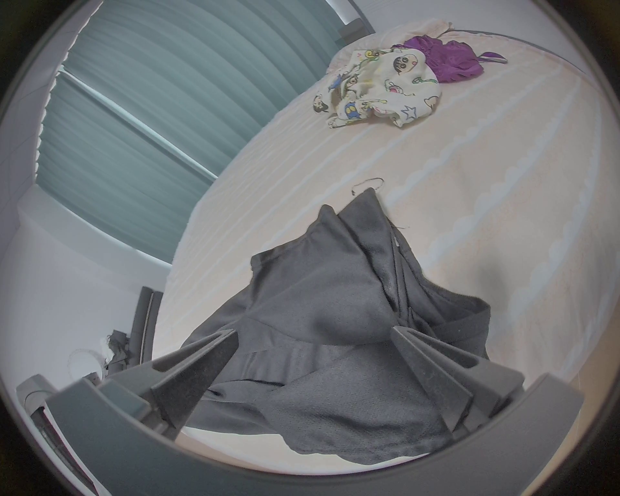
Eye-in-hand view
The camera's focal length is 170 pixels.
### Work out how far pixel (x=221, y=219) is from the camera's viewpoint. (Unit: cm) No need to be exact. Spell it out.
Fifty-three centimetres.

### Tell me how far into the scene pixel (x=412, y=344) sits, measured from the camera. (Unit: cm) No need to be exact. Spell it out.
Seven centimetres.

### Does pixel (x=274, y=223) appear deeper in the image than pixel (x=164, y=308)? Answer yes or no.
No.

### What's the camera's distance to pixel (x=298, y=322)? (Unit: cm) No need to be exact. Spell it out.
Sixteen centimetres.

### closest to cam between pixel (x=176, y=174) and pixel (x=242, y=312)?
Pixel (x=242, y=312).

